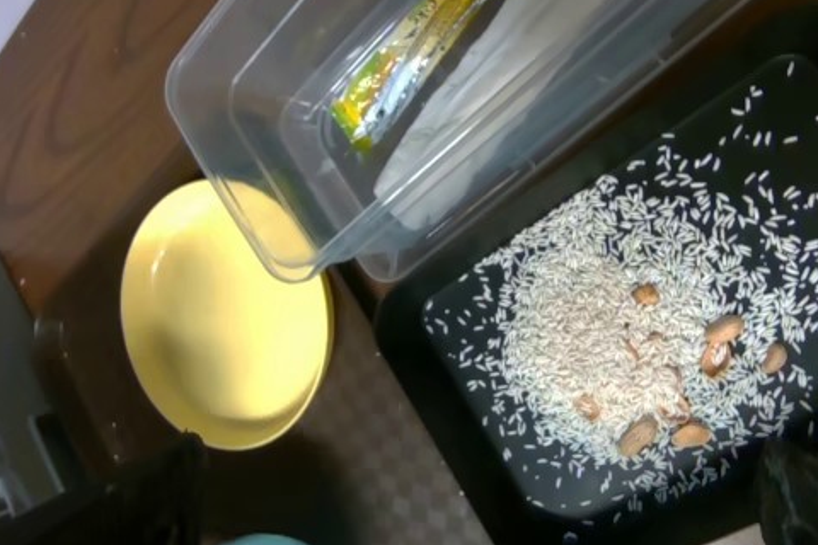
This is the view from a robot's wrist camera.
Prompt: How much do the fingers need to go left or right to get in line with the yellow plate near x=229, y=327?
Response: left 7.0 in

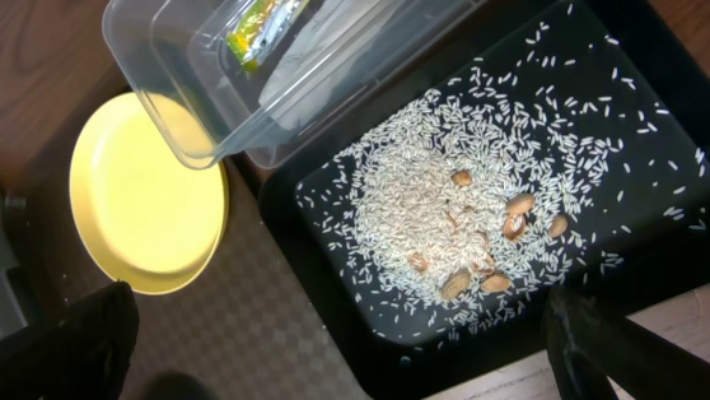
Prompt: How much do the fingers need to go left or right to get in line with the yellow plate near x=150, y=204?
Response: left 7.0 in

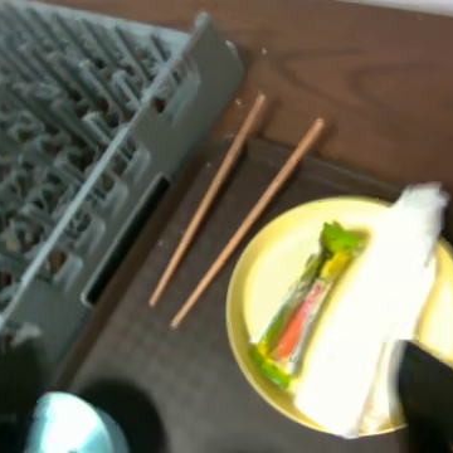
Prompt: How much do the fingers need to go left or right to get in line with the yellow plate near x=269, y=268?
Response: right 1.9 in

